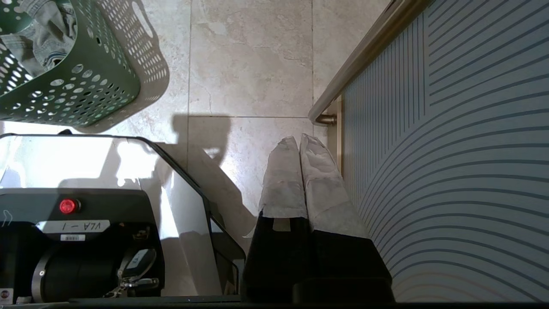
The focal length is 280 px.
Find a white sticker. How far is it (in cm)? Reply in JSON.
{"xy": [67, 237], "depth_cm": 46.3}
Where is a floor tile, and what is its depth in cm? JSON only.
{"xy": [250, 34], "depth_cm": 74.0}
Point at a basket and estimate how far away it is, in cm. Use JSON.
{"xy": [79, 92], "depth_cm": 51.8}
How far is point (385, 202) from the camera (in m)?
0.403
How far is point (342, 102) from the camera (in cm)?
63.0
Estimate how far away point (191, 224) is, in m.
0.480
